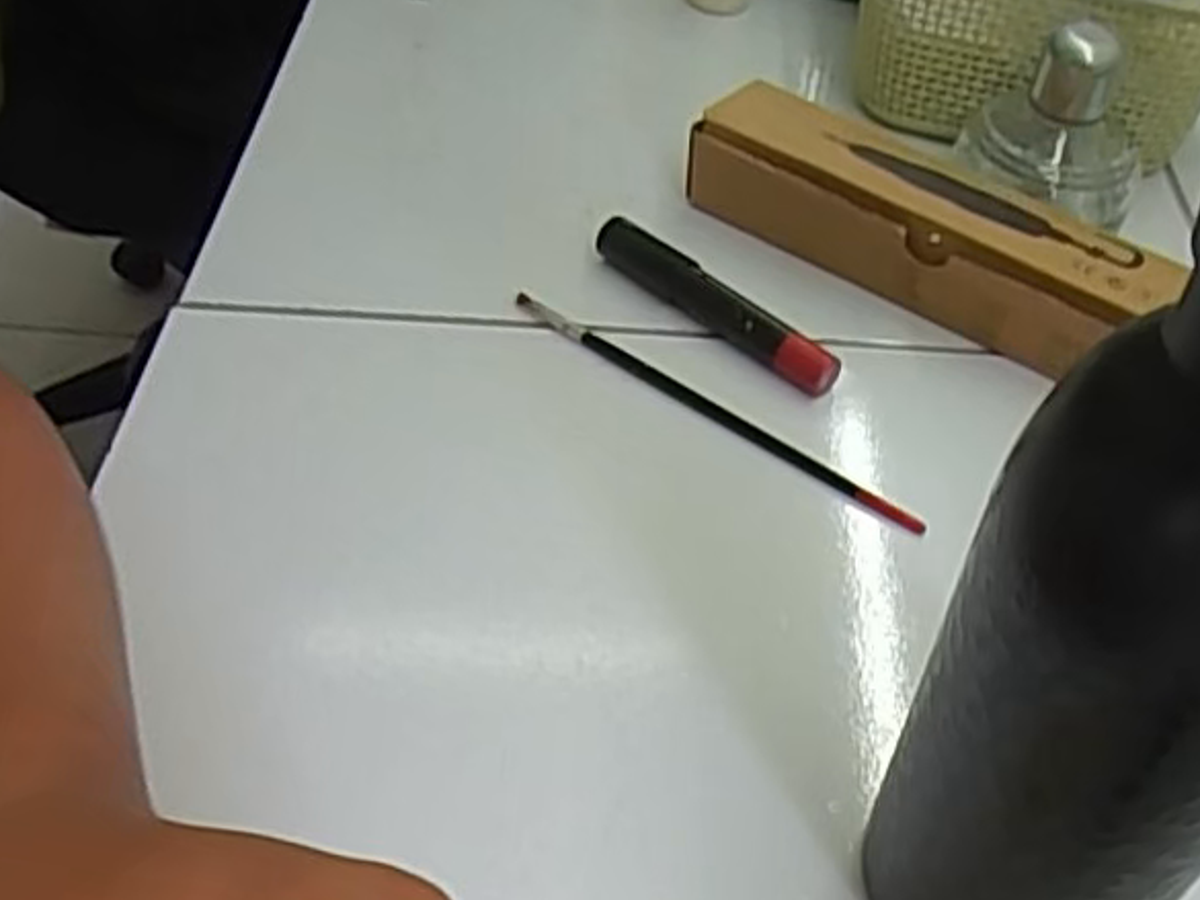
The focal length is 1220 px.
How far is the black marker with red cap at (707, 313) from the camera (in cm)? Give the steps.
Edge pixels: (598, 229), (833, 386)
True size across the line of sight ≈ 10.4 cm
Size in the image = √((833 − 598)² + (386 − 229)²) = 283 px
Distance from the camera = focal length × true size ÷ size in the image = 1220 × 10.4 ÷ 283 = 44.8 cm
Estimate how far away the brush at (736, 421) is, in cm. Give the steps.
Edge pixels: (515, 298), (924, 534)
True size across the line of sight ≈ 16.5 cm
Size in the image = √((924 − 515)² + (534 − 298)²) = 472 px
Distance from the camera = focal length × true size ÷ size in the image = 1220 × 16.5 ÷ 472 = 42.6 cm
